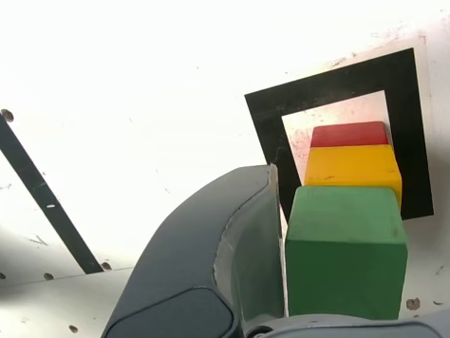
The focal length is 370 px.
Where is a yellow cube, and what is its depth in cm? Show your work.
Pixel: (350, 169)
Opposite edges: (308, 156), (401, 178)
Size in pixels = sqrt((401 - 308)**2 + (178 - 156)**2) = 96 px
Physical size ~ 4.6 cm
Depth = focal length * physical size / size in pixels = 370 * 4.6 / 96 = 17.7 cm
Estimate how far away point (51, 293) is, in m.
0.343
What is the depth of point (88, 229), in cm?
29.6
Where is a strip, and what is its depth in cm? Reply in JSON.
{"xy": [34, 185], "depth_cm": 28.2}
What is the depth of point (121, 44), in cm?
21.9
